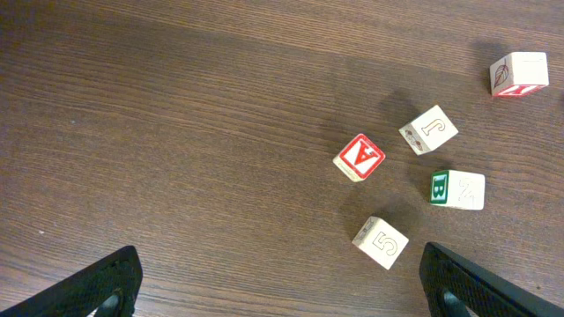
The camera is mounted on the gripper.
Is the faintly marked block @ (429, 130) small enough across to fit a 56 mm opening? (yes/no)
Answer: Yes
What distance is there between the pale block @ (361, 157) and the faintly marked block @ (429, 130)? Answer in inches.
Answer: Approx. 2.5 in
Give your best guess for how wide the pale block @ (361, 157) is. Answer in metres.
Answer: Approx. 0.036 m
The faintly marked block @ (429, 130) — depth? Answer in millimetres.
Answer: Approx. 246 mm
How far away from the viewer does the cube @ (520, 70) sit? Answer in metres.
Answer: Approx. 0.254 m
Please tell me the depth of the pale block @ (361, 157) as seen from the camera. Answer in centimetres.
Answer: Approx. 24.3 cm
